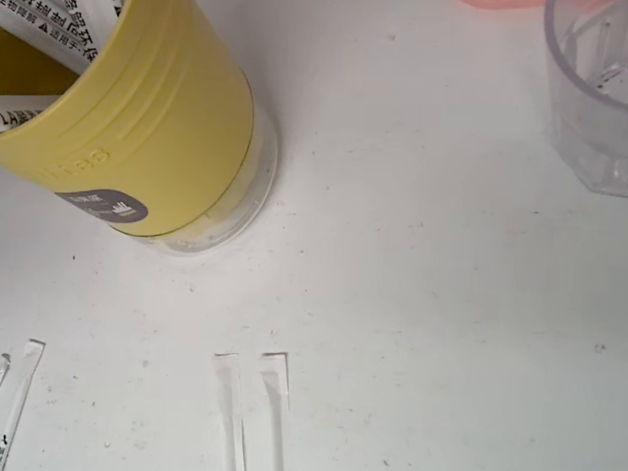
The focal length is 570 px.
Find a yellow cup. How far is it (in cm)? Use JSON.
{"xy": [151, 144], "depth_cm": 24.1}
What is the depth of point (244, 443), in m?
0.30
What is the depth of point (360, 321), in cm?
29.4
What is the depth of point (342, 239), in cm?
31.1
